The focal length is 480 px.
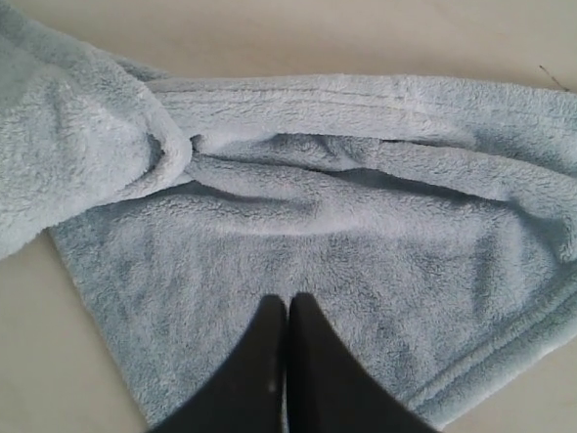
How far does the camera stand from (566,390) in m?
0.259

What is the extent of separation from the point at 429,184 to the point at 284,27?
0.148 metres

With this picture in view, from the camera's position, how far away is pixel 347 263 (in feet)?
0.915

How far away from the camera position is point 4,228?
0.230m

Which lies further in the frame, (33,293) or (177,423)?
(33,293)

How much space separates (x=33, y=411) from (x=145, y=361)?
0.223ft

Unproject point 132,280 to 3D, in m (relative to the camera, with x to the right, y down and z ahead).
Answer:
(-0.091, 0.037, 0.283)

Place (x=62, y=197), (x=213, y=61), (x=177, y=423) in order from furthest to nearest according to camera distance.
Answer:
(x=213, y=61)
(x=62, y=197)
(x=177, y=423)

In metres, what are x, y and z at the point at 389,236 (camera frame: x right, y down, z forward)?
(0.058, 0.011, 0.279)

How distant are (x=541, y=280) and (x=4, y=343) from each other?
1.002 ft

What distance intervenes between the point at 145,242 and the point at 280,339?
0.212 meters

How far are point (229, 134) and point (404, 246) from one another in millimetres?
120

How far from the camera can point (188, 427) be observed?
6.5cm

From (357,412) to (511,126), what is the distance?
239 mm

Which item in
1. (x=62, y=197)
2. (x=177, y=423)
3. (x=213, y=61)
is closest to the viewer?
(x=177, y=423)

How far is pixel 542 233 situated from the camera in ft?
0.883

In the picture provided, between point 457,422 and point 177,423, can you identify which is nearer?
point 177,423

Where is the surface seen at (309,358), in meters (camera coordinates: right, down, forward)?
(0.004, 0.025, 0.086)

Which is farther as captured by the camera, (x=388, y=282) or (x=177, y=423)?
(x=388, y=282)

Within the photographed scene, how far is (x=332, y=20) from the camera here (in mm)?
323

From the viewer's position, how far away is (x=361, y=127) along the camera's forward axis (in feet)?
0.884

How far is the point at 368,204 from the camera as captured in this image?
0.270 m

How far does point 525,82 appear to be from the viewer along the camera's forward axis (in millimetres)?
300
